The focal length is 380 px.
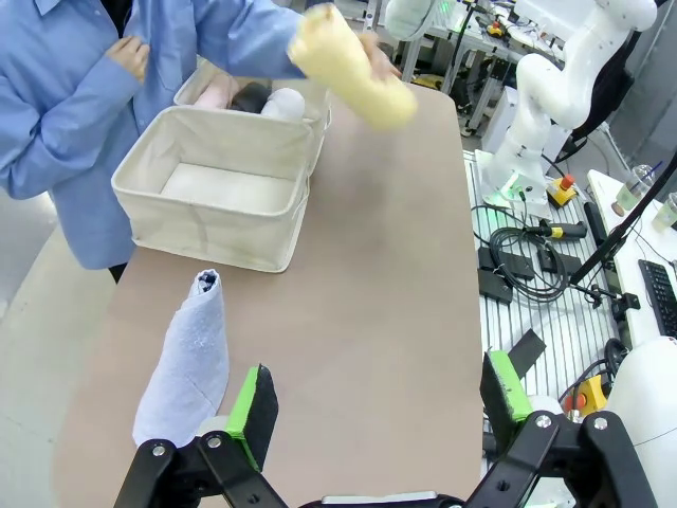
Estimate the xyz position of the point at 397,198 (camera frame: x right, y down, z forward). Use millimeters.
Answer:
(119, -120, 750)

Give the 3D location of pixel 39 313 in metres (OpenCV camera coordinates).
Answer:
(-1.309, 0.242, 1.311)

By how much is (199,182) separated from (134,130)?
0.163m

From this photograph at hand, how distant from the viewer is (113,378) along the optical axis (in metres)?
0.460

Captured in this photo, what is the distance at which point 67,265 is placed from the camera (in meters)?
1.480

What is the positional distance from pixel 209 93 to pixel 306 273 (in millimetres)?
447

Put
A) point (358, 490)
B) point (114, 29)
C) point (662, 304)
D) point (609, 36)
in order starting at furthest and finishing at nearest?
point (662, 304), point (609, 36), point (114, 29), point (358, 490)

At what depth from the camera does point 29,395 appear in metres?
1.102

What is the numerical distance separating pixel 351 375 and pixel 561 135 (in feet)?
7.465

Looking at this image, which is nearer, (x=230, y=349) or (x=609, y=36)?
(x=230, y=349)

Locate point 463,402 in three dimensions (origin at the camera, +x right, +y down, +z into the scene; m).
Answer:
(0.189, 0.215, 0.525)

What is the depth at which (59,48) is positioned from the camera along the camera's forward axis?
0.417 meters

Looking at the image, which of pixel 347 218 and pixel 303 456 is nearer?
pixel 303 456

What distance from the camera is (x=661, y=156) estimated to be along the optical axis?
243.7 centimetres

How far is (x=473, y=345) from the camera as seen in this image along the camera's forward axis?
0.584 metres

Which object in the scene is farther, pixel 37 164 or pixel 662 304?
pixel 662 304

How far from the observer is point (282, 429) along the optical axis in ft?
1.539

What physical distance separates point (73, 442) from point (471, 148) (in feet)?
8.526

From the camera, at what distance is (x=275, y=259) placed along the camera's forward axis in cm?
58.1

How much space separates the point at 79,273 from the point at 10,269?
49.4 centimetres

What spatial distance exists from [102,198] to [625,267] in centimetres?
130.1

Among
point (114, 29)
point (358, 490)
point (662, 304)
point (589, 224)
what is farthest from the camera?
point (589, 224)

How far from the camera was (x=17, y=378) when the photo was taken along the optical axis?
1126mm
